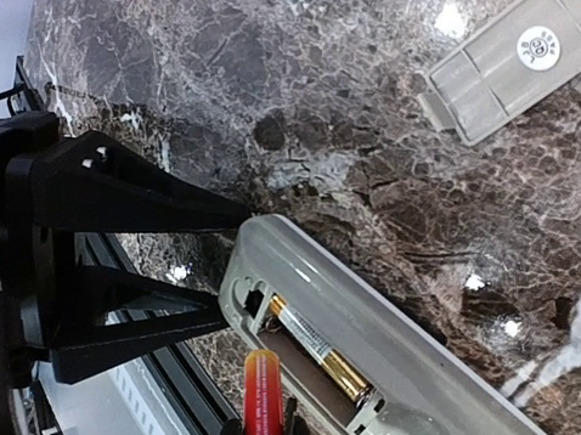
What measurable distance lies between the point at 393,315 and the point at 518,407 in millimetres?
47

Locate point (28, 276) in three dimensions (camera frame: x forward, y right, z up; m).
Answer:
(0.116, -0.085, -0.019)

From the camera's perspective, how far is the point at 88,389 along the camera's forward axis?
0.37 metres

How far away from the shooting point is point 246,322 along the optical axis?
0.468ft

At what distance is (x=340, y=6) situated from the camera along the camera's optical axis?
4.88 inches

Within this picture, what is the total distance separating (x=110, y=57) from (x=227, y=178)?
0.15 metres

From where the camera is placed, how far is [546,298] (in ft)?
0.30

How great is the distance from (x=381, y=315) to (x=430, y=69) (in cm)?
6.9

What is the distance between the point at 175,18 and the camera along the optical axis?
7.49 inches

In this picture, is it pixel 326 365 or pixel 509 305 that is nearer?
pixel 509 305

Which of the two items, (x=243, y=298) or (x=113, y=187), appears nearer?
(x=113, y=187)

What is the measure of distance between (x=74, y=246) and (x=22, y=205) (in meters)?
0.06

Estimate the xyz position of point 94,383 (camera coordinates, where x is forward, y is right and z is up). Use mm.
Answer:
(349, -188, -161)

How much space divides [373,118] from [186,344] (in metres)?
0.16

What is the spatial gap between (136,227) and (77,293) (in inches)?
2.44

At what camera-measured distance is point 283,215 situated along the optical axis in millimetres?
153

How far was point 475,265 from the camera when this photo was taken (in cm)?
10.5

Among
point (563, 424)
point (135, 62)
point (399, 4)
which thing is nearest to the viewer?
point (563, 424)

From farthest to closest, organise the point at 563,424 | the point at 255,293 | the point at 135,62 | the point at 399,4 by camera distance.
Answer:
1. the point at 135,62
2. the point at 255,293
3. the point at 399,4
4. the point at 563,424

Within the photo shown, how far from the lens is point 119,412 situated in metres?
0.31

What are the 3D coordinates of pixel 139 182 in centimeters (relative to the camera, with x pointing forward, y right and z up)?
(15.8, -6.0, 1.4)

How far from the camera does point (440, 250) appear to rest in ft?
0.37

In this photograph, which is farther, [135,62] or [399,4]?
[135,62]
